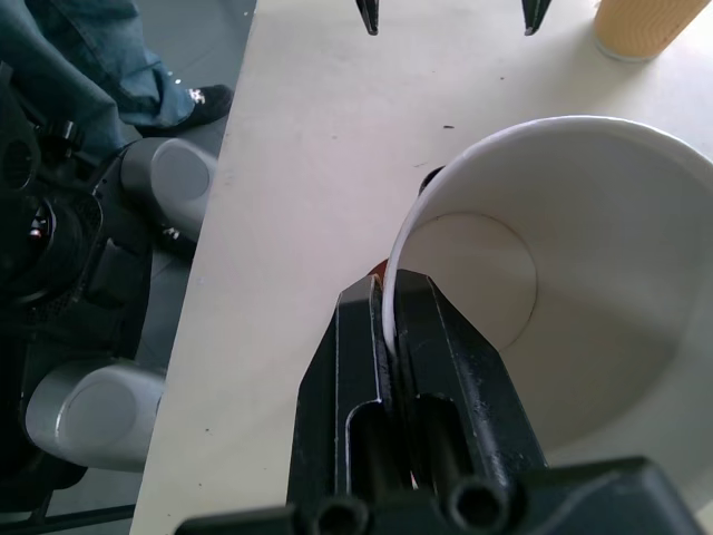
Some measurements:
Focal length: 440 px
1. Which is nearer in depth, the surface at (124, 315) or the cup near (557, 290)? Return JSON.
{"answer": "cup near (557, 290)"}
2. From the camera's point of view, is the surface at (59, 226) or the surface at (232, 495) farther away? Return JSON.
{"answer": "surface at (59, 226)"}
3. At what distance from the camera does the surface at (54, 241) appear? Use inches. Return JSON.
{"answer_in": 13}
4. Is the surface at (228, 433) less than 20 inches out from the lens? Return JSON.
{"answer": true}
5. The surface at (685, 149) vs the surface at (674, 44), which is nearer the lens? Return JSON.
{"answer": "surface at (685, 149)"}
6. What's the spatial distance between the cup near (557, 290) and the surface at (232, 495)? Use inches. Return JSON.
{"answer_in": 8}
